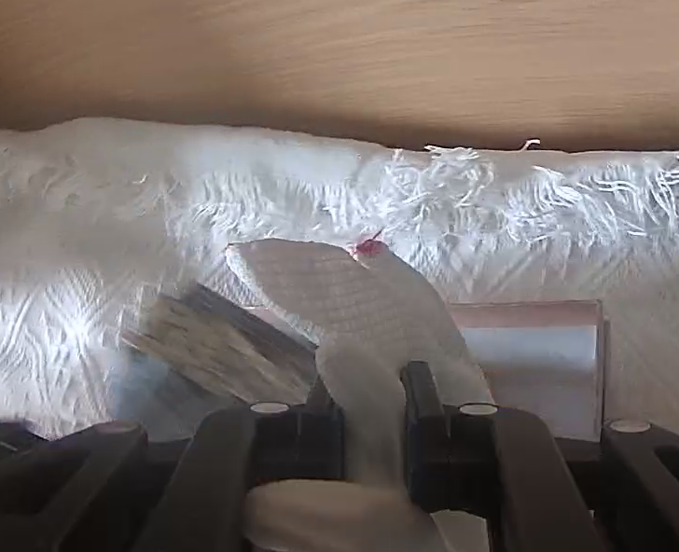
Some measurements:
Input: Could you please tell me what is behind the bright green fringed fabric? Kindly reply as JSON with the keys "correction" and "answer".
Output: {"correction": "The fringed fabric is white, not bright green.", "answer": "a light brown surface that looks like wood"}
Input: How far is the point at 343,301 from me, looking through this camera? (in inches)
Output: 5.6 inches
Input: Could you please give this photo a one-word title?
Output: Grasping
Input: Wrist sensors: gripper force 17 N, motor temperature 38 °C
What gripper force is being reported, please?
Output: 17 N
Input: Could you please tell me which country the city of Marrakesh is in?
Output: Morocco
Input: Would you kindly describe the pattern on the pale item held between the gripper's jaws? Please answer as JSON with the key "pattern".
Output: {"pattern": "a grid of small squares"}
